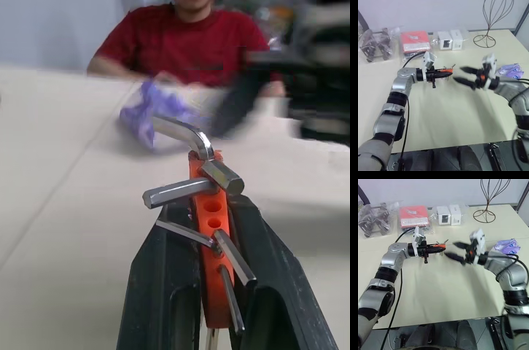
<question>Not the pixel distance, the real one: how far is the surface at x=143, y=31 from the holder seen at x=207, y=219? Give it in inches. Tell me briefly.</question>
<answer>They're about 38.6 inches apart.</answer>
<question>Which has the larger depth value, the loose hex key seen at x=181, y=132 or the red shirt seen at x=184, y=36? Tell me briefly.</question>
<answer>The farther one is the red shirt.</answer>
<question>The surface at x=7, y=281 further away than the surface at x=200, y=221?</question>
<answer>yes</answer>
<question>Between the red shirt seen at x=184, y=36 and the loose hex key seen at x=181, y=132, what's the distance? Give it in inches. Tell me briefly.</question>
<answer>Somewhere around 36.3 inches.</answer>
<question>If I'm looking through this camera, how far away is the surface at x=151, y=52? Give it in inches. Tell me briefly.</question>
<answer>Roughly 36.5 inches.</answer>
<question>Along the viewing direction, how far away is the holder seen at x=207, y=219? Give it in inches. Tell me briefly.</question>
<answer>2.9 inches or so.</answer>
